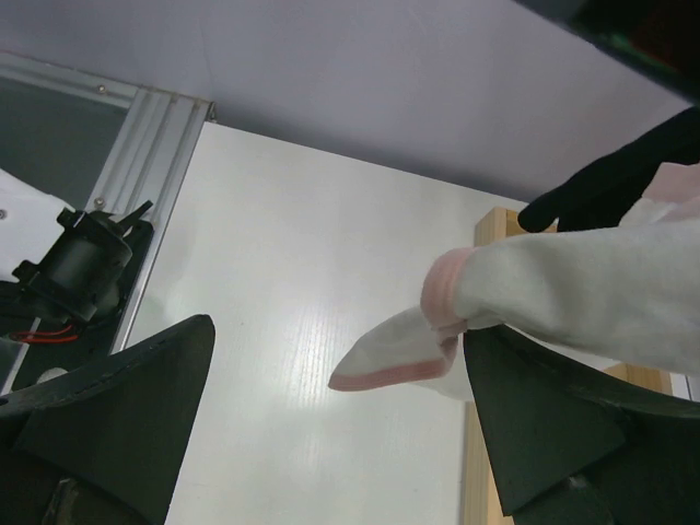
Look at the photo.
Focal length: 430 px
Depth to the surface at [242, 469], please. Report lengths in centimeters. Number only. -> 41.6
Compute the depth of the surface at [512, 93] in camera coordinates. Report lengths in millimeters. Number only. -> 487
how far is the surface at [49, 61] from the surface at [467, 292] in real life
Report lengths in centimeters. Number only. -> 64.8
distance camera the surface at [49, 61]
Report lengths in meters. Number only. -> 0.539
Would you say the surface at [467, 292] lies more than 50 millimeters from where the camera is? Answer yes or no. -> yes
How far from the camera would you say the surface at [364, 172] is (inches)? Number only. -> 23.2
